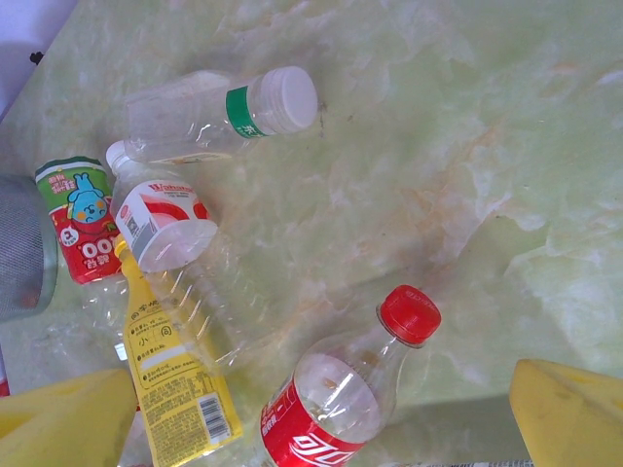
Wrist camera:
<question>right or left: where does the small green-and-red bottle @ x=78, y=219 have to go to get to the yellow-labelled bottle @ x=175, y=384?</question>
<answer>right</answer>
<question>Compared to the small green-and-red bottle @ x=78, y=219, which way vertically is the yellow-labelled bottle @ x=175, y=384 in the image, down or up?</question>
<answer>down</answer>
